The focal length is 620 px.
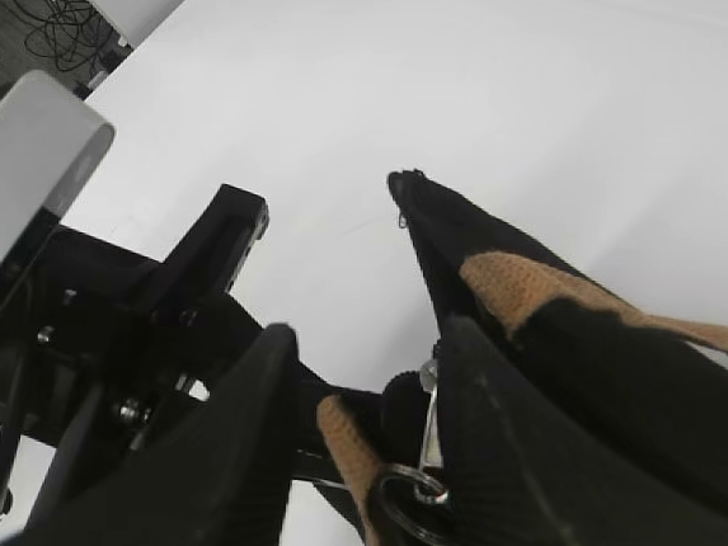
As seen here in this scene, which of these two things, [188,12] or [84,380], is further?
[188,12]

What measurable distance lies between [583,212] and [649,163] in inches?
2.40

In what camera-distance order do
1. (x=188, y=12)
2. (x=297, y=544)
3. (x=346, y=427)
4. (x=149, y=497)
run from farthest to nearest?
(x=188, y=12) → (x=297, y=544) → (x=346, y=427) → (x=149, y=497)

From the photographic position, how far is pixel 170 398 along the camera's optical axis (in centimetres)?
20.9

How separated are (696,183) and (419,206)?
0.314 metres

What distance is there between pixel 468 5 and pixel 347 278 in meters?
0.337

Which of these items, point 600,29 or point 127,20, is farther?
point 127,20

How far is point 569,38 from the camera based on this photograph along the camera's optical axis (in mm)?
560

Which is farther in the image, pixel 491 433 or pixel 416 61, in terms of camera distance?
pixel 416 61

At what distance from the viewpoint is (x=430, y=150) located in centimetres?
56.2

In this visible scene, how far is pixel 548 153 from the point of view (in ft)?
1.650

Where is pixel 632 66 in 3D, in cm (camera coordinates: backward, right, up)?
(-51.2, 22.4, 17.2)

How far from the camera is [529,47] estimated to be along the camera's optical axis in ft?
1.892

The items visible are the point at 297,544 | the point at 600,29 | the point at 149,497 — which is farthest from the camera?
the point at 600,29

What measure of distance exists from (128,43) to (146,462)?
1052 millimetres

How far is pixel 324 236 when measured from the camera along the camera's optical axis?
56.2 centimetres

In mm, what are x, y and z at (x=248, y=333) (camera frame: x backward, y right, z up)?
(-214, -39, -20)

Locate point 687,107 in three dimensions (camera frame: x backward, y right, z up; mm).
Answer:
(-469, 247, 126)

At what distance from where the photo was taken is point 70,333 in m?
0.205

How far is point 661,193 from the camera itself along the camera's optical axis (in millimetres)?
441

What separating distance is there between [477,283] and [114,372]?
120mm

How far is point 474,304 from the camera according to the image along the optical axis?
0.195 metres

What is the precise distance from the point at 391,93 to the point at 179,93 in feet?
1.103
